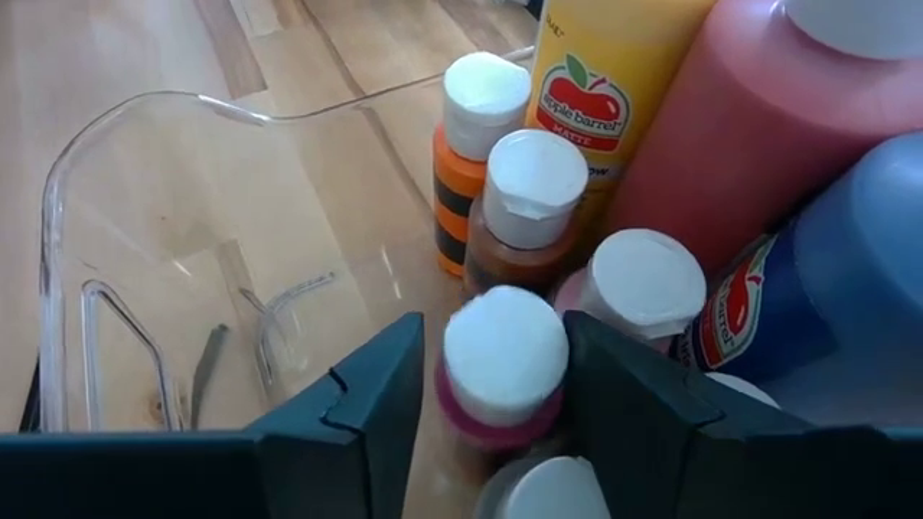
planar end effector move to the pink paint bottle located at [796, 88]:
Right: 0.054 m, then up: 0.055 m.
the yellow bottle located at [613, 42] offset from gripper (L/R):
Right: 0.029 m.
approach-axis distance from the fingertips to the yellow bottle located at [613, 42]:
0.034 m.
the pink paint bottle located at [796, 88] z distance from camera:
0.089 m.
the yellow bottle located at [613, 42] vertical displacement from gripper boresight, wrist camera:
Up: 0.065 m.
